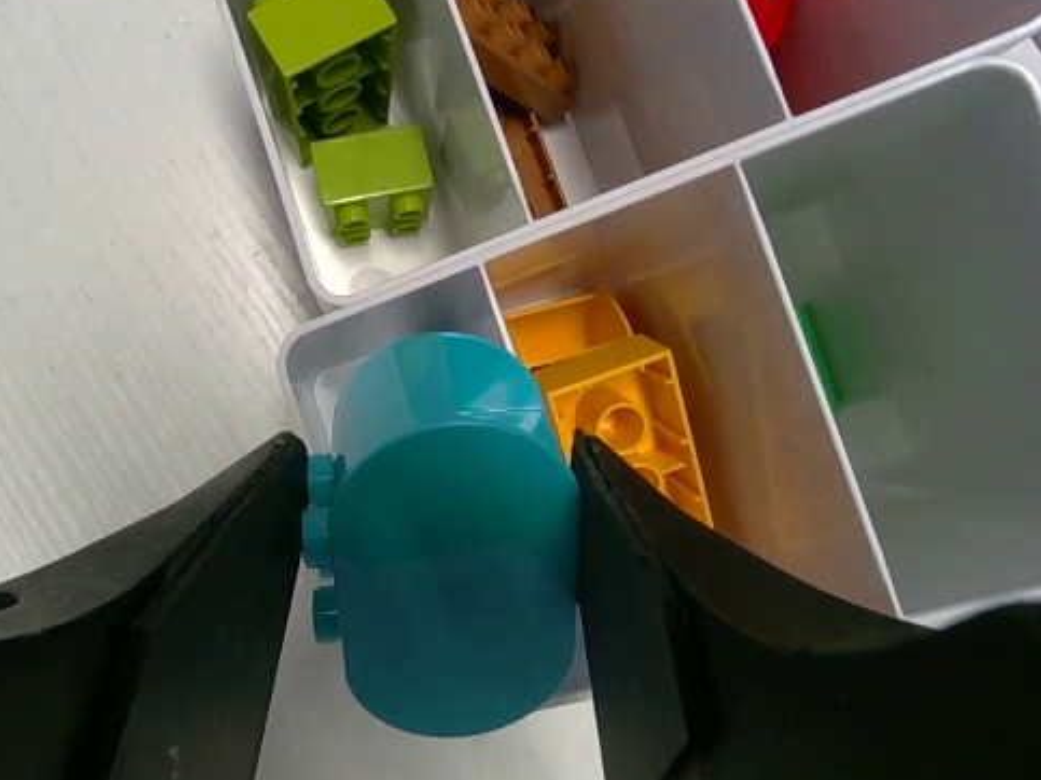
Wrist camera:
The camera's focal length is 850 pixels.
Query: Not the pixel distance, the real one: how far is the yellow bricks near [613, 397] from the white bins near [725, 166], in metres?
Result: approx. 0.061m
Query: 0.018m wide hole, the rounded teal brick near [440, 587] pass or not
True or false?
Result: false
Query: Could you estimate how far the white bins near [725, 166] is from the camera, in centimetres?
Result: approx. 16.4cm
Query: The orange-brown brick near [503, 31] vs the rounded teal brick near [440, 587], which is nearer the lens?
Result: the rounded teal brick
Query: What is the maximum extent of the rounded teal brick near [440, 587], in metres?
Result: approx. 0.068m
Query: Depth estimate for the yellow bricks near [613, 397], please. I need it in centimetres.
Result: approx. 20.0cm
